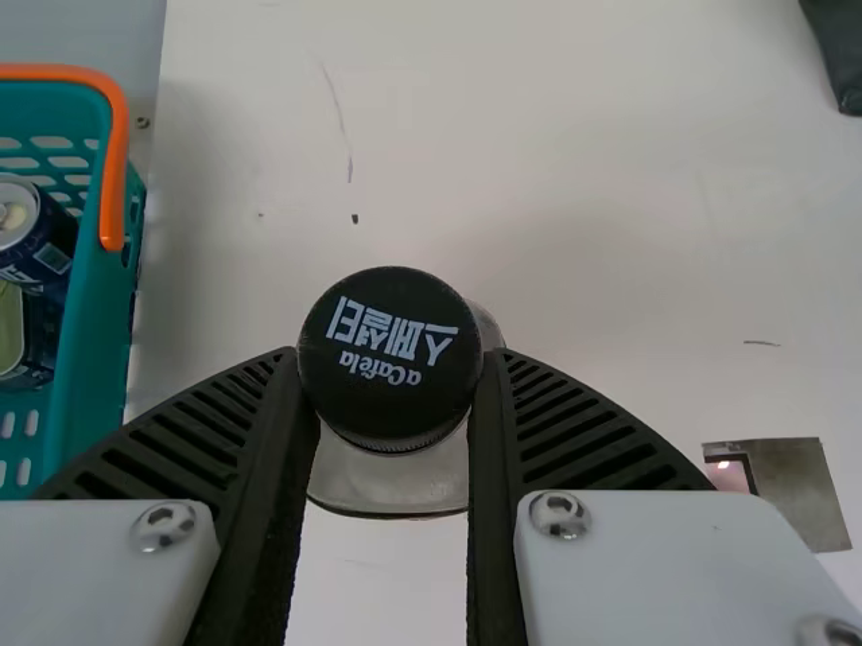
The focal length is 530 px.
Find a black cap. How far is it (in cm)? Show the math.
Position in the image: (391, 343)
Opposite edges: (389, 267), (389, 451)
Apparent span = 451 − 267 = 184 px
Real span ≈ 4.0 cm
Distance = focal length × real span / apparent span = 530 × 4.0 / 184 = 11.5 cm
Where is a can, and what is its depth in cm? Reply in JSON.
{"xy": [37, 229], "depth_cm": 30.3}
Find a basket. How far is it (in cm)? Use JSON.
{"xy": [63, 115], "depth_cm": 31.9}
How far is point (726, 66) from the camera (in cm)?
38.3
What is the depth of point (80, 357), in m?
0.23
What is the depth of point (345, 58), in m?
0.37
